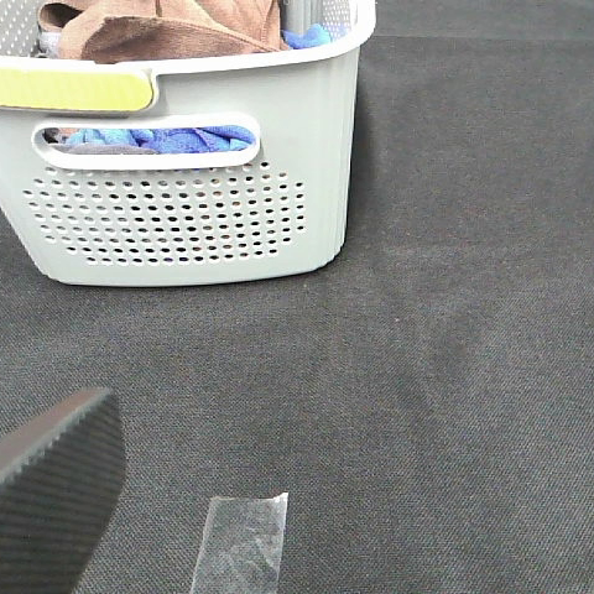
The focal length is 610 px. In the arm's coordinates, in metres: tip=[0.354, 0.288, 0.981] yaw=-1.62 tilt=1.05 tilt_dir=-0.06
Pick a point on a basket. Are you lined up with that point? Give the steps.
Basket: pixel (196, 210)
Where the gripper would land, going straight down: below the image
Gap right in the image ≈ -0.100 m
Gap up in the image ≈ 0.223 m
Image right, in the arm's axes = (cos(yaw), sin(yaw)) = (cos(-1.62), sin(-1.62)) = (-0.049, -0.999)
Image up, in the arm's axes = (-sin(yaw), cos(yaw)) = (0.999, -0.049)
Move = gap right · image right + gap up · image up = -0.100 · (-0.049, -0.999) + 0.223 · (0.999, -0.049) = (0.228, 0.089) m
Target = tip + move = (0.354, 0.288) + (0.228, 0.089) = (0.582, 0.377) m
Distance to move = √(0.228² + 0.089²) = 0.245 m
Lined up (within 0.02 m)? 0.245 ≥ 0.02, so no
